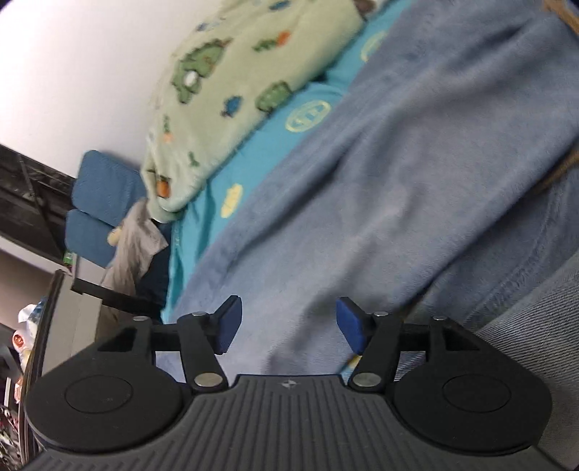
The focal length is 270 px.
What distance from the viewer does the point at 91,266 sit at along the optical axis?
141.6cm

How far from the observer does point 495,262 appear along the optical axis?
10.8 cm

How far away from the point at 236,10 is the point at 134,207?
814 mm

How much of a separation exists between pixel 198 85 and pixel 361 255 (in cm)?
55.6

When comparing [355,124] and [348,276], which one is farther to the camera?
[355,124]

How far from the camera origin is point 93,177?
1013 mm

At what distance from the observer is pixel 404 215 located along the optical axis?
154mm

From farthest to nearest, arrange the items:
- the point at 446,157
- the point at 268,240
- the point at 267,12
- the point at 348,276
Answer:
the point at 267,12 > the point at 268,240 > the point at 348,276 > the point at 446,157

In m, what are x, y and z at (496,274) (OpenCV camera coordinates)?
(0.104, 0.019, 0.106)

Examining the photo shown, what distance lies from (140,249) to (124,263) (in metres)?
0.107

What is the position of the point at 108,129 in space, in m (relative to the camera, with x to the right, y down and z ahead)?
(-0.835, -0.482, 0.962)

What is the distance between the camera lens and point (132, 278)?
91.6cm

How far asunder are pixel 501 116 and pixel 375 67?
0.169 m

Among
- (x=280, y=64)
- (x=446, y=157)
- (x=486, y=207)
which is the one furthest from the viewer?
(x=280, y=64)

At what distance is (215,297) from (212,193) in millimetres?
306

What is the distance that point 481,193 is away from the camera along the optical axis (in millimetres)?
114

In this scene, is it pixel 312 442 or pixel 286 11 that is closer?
pixel 312 442

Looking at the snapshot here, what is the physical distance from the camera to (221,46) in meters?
0.491

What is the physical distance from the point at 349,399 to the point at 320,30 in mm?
476

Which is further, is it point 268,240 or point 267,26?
point 267,26

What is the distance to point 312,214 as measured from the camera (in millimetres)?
224

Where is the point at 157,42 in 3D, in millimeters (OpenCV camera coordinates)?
(-534, -779, 786)

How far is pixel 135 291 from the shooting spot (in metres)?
0.956
